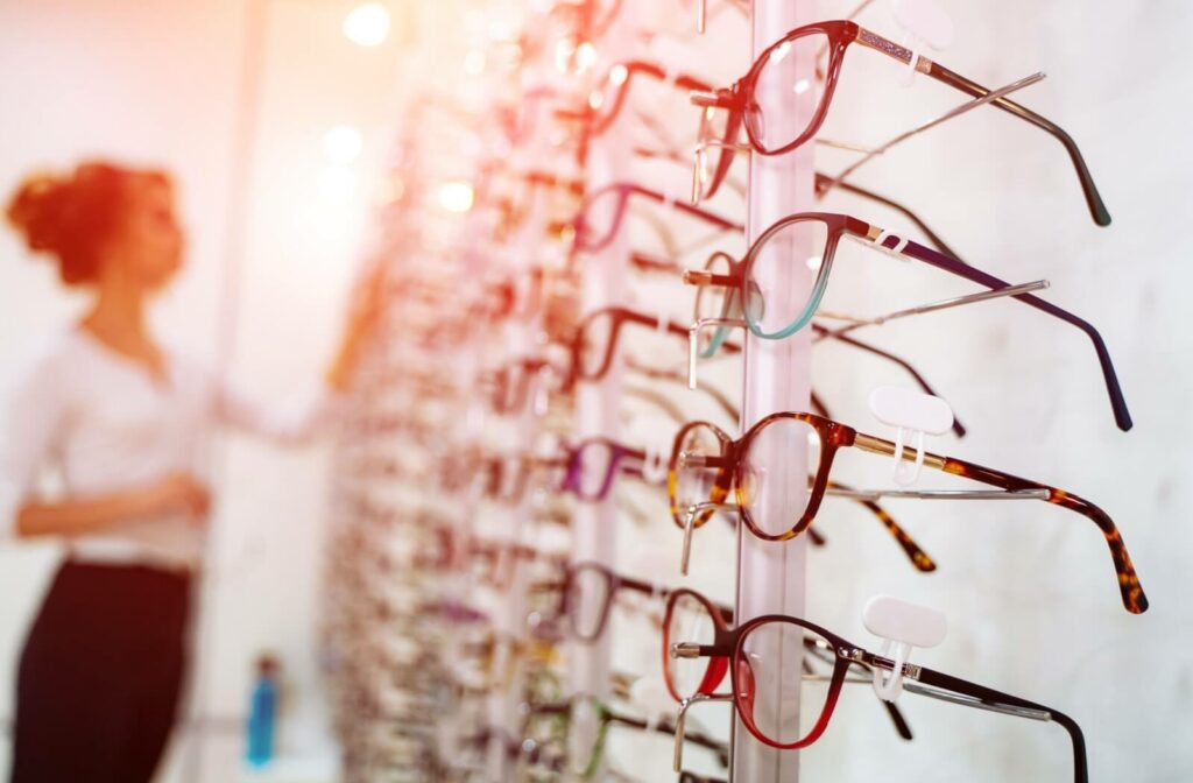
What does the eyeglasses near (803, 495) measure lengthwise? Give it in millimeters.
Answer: 151 mm
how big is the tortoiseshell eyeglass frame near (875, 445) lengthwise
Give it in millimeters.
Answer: 138 mm
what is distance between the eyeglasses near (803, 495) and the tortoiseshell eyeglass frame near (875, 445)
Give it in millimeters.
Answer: 52 mm
